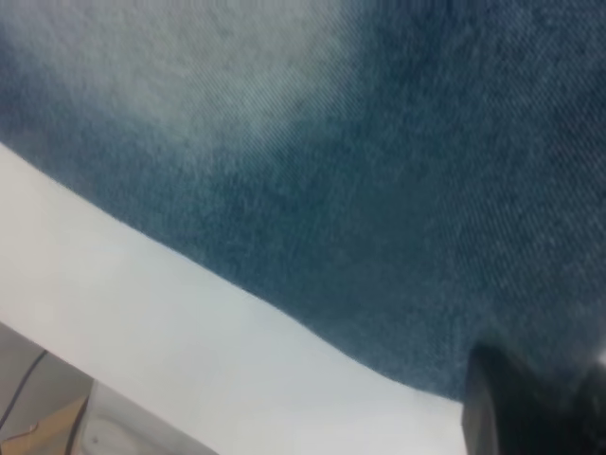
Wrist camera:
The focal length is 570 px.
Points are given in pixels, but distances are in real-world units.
distance from the spot at <589, 416> to the spot at <123, 373> is roughly 15.4 centimeters
The spot at <251, 400> is at a depth of 18.9 centimeters.
The camera sees the spot at <37, 308> at a depth of 21.6 centimeters.
The camera is separated from the spot at <183, 317> by 19.1 centimeters.
The camera sees the spot at <589, 416> at a depth of 10.5 centimeters.
The photo places the spot at <511, 395> at a depth of 10.2 centimeters.
